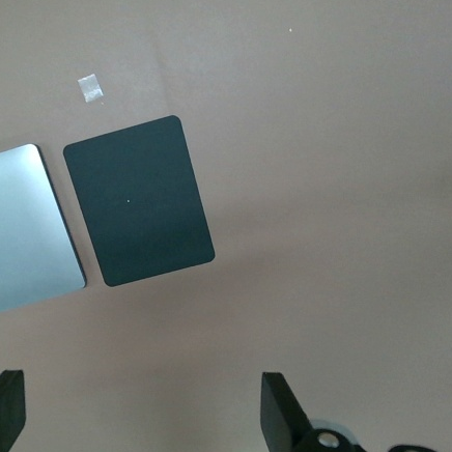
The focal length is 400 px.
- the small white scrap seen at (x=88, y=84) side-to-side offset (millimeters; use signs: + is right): -94
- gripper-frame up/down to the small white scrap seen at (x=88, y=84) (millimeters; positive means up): 217
